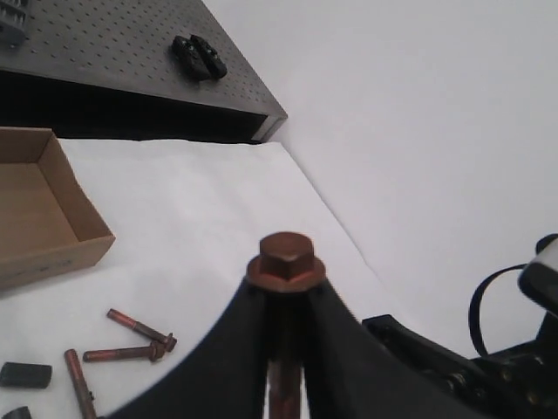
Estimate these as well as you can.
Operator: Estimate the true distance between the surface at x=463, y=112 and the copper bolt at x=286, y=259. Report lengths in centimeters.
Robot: 68.4cm
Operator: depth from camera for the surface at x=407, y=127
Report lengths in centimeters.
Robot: 75.7cm
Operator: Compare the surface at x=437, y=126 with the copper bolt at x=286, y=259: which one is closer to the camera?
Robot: the copper bolt at x=286, y=259
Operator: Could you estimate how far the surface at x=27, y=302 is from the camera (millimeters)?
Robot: 371mm
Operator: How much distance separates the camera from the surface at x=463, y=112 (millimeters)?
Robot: 702mm
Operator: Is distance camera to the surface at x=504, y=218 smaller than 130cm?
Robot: yes
